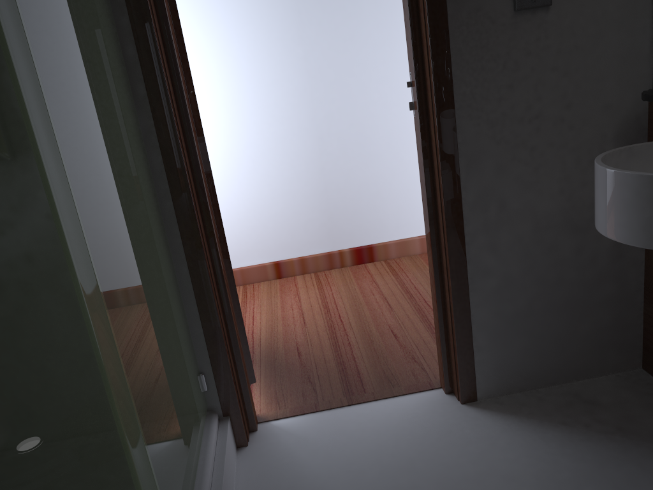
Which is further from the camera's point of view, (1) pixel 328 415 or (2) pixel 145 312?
(1) pixel 328 415

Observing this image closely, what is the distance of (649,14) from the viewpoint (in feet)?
5.43

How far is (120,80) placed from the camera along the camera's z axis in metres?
1.45

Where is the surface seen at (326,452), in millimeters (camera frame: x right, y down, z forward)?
(-1, 672, 1832)

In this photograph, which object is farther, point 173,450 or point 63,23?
point 173,450

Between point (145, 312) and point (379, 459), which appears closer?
point (145, 312)

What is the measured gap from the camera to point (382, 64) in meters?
3.15

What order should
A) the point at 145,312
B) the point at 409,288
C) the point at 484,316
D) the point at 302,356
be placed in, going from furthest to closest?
the point at 409,288
the point at 302,356
the point at 484,316
the point at 145,312

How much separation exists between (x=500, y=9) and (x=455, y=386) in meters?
1.23

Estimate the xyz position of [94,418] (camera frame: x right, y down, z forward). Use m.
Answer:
(-0.42, 0.31, 1.01)

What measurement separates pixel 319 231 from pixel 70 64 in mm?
2351

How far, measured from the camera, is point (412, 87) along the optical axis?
176cm

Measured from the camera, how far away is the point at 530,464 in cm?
165

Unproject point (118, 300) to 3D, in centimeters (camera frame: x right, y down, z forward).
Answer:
(-42, 11, 114)

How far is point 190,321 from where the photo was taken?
177 cm

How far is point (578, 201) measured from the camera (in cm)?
180

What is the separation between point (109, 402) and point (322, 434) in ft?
3.46

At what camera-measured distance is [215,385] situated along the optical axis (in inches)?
72.7

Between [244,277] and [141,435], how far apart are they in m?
2.37

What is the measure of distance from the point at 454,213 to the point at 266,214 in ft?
5.67

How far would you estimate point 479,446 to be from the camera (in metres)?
1.75

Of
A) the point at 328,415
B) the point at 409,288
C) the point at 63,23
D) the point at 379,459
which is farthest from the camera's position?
the point at 409,288

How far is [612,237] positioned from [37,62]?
4.06ft
